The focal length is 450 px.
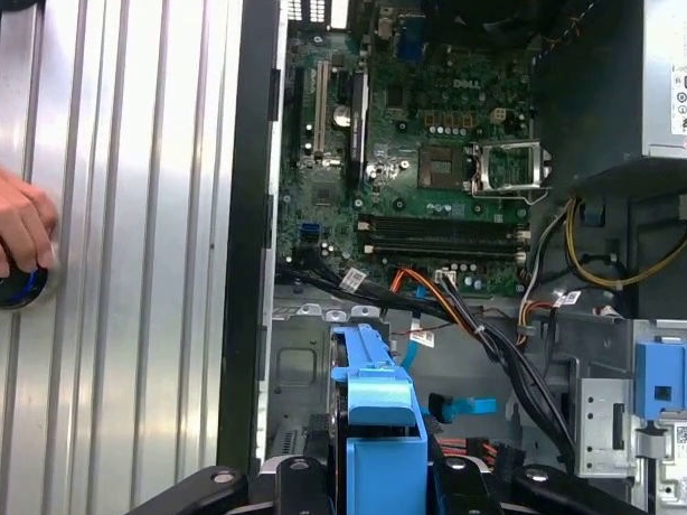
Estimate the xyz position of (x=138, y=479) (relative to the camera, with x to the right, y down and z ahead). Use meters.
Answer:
(-0.192, 0.207, 0.406)

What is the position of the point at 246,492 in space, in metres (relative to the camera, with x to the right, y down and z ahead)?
(-0.023, 0.056, 0.105)

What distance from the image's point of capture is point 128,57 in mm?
433

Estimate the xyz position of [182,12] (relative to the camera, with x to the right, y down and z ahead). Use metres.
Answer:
(-0.159, -0.243, 0.440)

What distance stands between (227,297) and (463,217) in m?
0.254

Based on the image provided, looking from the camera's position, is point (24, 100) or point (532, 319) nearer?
point (532, 319)

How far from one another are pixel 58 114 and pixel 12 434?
30.5 centimetres

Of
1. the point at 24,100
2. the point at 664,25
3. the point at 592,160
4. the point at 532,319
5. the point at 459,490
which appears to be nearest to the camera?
the point at 459,490

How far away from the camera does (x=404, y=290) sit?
0.381 metres

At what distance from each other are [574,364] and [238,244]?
265 millimetres

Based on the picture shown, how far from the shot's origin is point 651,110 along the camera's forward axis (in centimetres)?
28.8

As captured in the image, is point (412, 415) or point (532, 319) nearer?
point (412, 415)

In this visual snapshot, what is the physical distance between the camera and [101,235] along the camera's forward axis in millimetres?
420

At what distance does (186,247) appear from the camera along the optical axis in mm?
423

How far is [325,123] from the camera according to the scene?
40.6 cm

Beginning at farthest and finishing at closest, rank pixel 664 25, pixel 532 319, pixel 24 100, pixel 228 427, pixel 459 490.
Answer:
pixel 24 100 > pixel 532 319 > pixel 664 25 > pixel 228 427 > pixel 459 490

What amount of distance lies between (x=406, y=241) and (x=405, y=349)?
10.0 centimetres

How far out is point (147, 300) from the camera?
0.418 m

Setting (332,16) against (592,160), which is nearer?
(592,160)

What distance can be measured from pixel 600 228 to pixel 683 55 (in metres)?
0.181

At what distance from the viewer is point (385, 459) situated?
11.3 cm

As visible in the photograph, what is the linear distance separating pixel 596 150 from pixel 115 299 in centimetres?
43.2

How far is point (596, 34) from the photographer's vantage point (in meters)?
0.341
